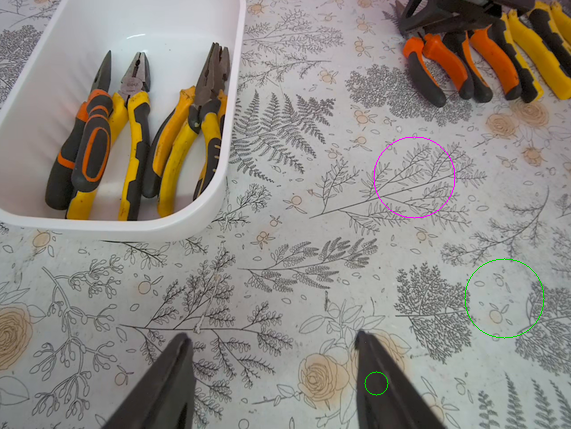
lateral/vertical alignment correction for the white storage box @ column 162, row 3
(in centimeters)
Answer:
12.0 centimeters left / 9.6 centimeters up
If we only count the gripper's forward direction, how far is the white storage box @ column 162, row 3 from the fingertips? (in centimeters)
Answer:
approximately 27.5 centimeters
